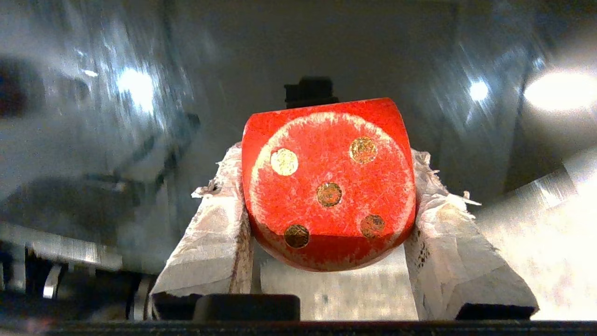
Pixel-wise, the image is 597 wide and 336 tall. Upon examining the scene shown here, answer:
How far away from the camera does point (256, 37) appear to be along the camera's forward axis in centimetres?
21.7

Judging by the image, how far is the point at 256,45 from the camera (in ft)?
0.715
